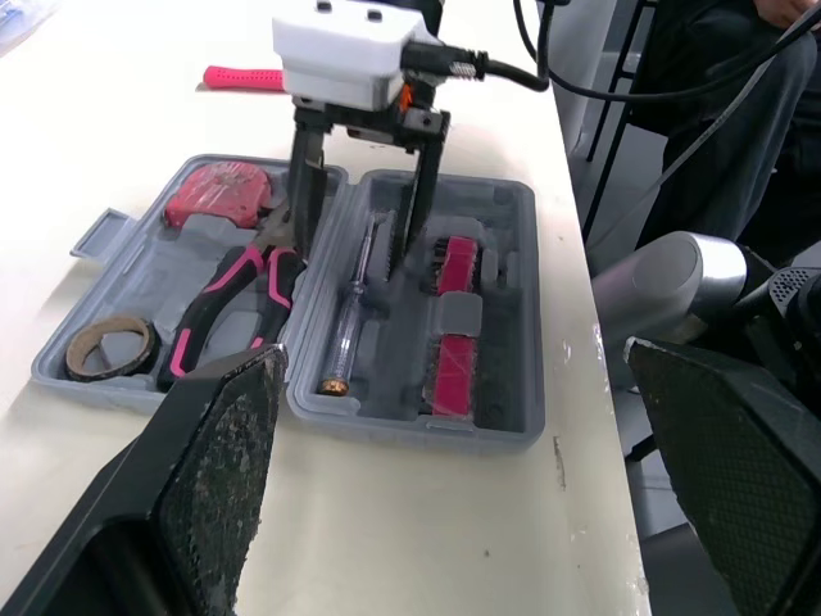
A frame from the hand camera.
Question: The tape roll at column 86, row 339 from the tool case at column 158, row 266, distance?
1) 11.8 centimeters 2) 5.9 centimeters 3) 23.6 centimeters
Answer: 2

Question: Would a ruler show the tape roll at column 86, row 339 as wider than 3 centimeters?
1) No 2) Yes
Answer: 2

Question: Ranking the tape roll at column 86, row 339 and the tool case at column 158, row 266 by distance from the camera, which comes out farther?
1) the tool case 2) the tape roll
Answer: 1

